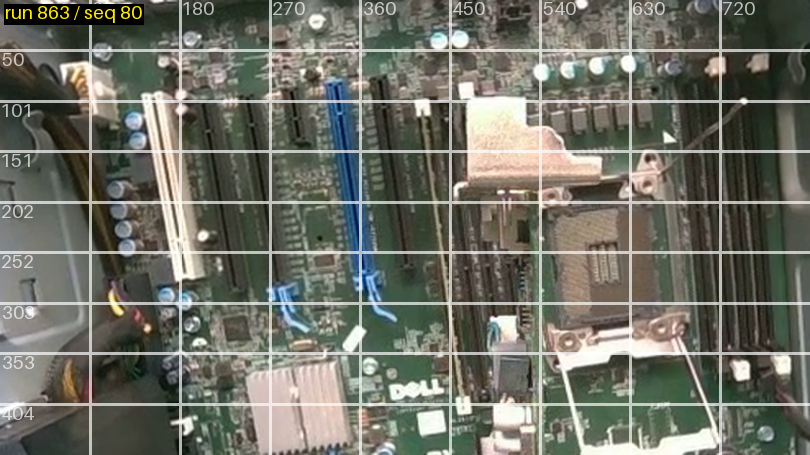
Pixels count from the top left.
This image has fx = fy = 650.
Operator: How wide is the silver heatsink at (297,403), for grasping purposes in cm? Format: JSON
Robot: {"answer_cm": 4.4}
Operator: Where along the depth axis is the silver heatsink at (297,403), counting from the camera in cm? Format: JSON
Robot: {"answer_cm": 30.9}
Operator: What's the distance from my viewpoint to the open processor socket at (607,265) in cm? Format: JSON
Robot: {"answer_cm": 31.6}
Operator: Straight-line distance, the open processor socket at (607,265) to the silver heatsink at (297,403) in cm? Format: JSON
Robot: {"answer_cm": 16.4}
